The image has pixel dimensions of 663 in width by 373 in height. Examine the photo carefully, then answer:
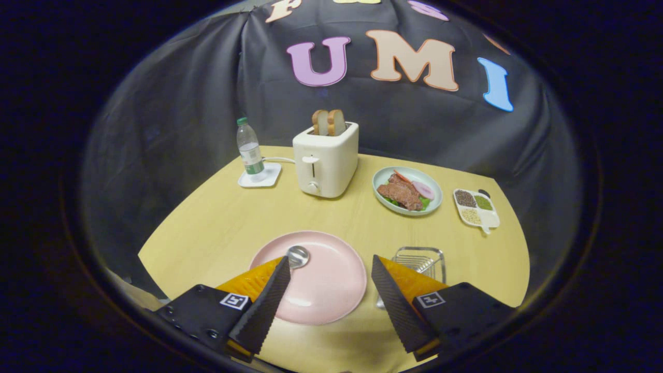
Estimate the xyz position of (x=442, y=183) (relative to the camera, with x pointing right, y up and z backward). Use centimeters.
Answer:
(36.6, 3.7, -49.8)

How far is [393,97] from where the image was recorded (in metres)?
0.508

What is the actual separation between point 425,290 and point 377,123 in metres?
0.671

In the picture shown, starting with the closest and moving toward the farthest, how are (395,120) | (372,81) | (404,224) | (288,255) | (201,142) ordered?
(288,255) < (404,224) < (372,81) < (395,120) < (201,142)

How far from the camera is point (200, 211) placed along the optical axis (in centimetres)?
41.8

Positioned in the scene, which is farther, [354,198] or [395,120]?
[395,120]

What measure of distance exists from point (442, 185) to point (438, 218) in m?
0.178

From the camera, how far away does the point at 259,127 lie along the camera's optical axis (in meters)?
0.784

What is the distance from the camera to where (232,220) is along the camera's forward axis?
0.397 m

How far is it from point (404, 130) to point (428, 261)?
21.86 inches

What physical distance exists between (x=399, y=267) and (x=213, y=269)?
15.27 inches

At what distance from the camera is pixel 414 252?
312mm

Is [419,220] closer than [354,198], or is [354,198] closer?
[419,220]

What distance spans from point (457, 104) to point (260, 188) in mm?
789

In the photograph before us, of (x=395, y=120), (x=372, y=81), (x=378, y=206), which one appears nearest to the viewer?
(x=378, y=206)

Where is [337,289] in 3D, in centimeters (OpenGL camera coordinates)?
(0.5, -19.7, -25.6)

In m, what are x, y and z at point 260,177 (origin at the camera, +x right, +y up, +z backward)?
(-0.246, 0.057, -0.518)

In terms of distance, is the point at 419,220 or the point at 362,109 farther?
the point at 362,109

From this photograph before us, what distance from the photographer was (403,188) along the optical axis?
421 millimetres

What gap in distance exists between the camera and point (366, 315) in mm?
218

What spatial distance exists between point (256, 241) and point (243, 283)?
29.7 centimetres

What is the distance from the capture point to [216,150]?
77.3 cm

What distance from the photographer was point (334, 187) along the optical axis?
42.4 cm
